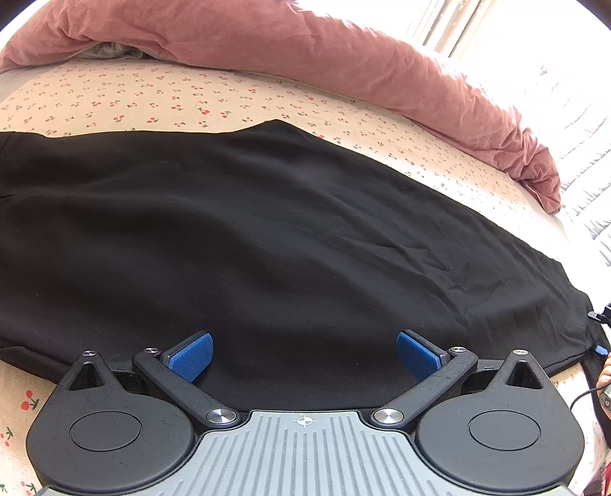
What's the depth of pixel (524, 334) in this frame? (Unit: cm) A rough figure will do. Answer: Around 25 cm.
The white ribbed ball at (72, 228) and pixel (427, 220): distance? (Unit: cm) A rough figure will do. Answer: This image doesn't seem to have a white ribbed ball in it.
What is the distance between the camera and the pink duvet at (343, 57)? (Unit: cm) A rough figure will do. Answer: 41 cm from the camera.
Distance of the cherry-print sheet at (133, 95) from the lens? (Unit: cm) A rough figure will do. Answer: Approximately 28 cm.
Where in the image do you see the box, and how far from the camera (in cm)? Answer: This photo doesn't show any box.
